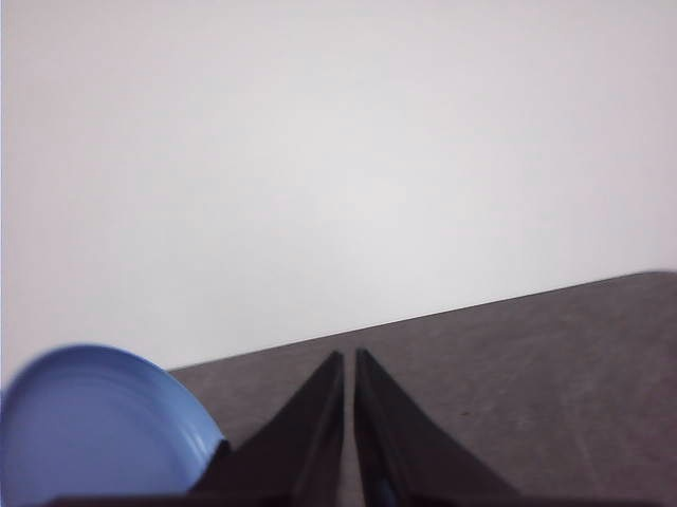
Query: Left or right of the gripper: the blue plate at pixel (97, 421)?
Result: Confirmed: left.
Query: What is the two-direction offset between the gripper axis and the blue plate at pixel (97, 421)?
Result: The gripper should go 18.9 centimeters to the left and 17.9 centimeters down.
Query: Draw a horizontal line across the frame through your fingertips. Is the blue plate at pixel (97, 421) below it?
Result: Yes.
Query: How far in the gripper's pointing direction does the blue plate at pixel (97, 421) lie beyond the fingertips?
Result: 18.7 centimeters ahead.
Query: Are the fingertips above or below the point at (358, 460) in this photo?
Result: In the photo, the fingertips are above the point at (358, 460).
